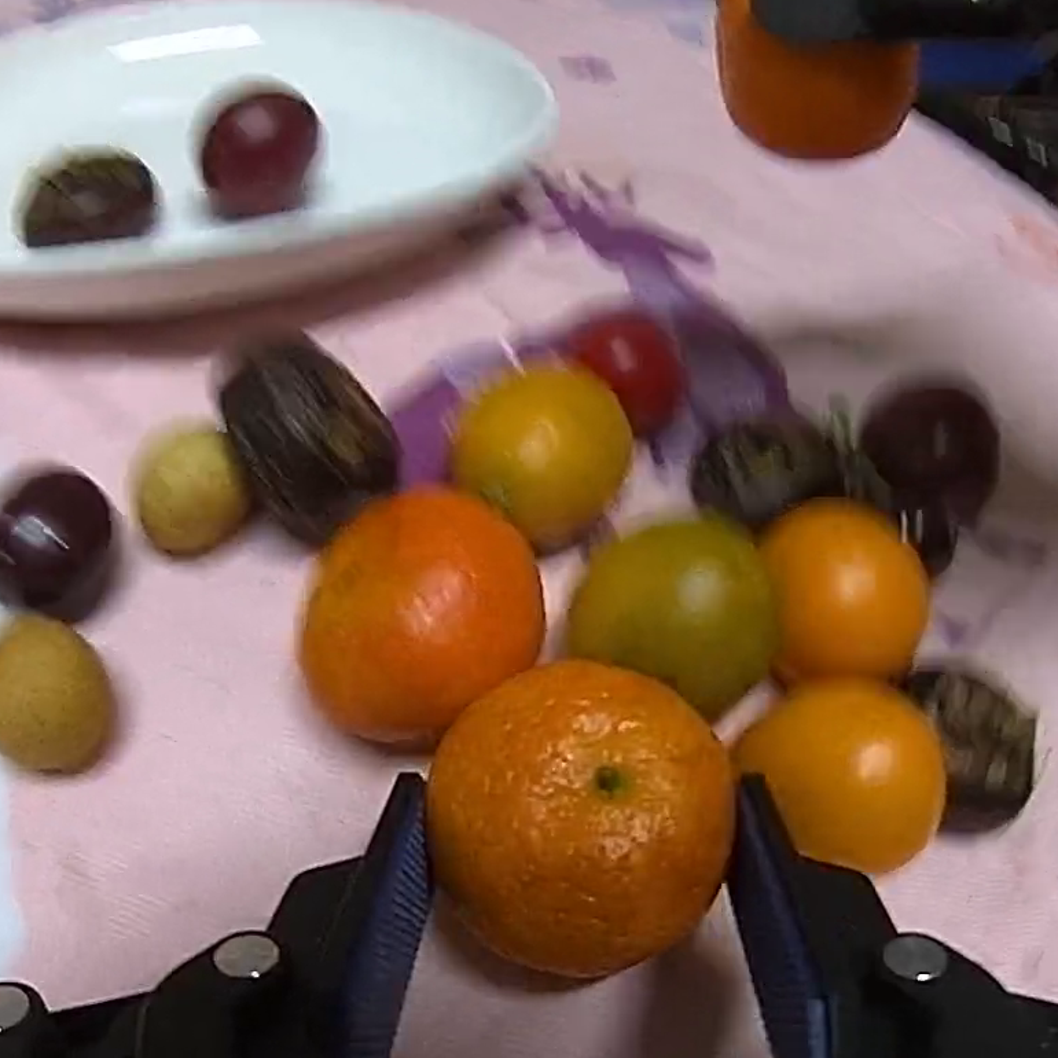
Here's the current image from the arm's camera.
Input: Looking through the camera, which side of the big orange at 577,792 does the dark purple fruit at 51,537 sit on, right or left?
Output: Left
Input: Scanning the photo from the right edge inward, does the dark purple fruit at 51,537 show up earlier than the big orange at 577,792?
Output: No
Input: Sorting the dark purple fruit at 51,537 and the big orange at 577,792 by pixel row counted from the top, smallest first, which ends up first in the list: the big orange at 577,792 or the dark purple fruit at 51,537?
Output: The dark purple fruit
